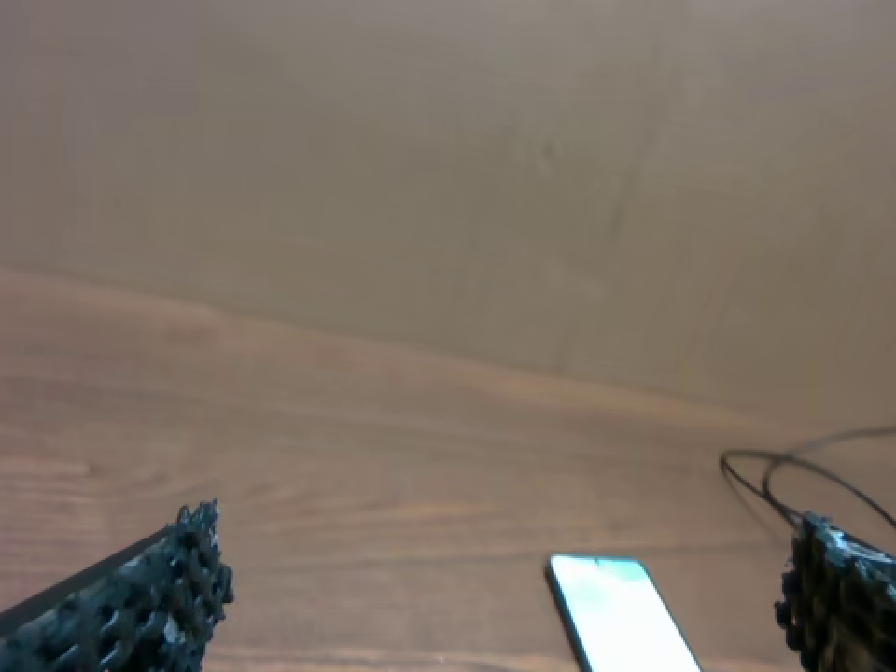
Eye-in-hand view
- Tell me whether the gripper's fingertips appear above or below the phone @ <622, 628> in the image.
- above
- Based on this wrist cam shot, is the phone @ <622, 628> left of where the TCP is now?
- no
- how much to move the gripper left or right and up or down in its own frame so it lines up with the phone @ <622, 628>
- 0.069 m to the right / 0.246 m down
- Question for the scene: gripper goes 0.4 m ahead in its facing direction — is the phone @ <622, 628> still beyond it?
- no
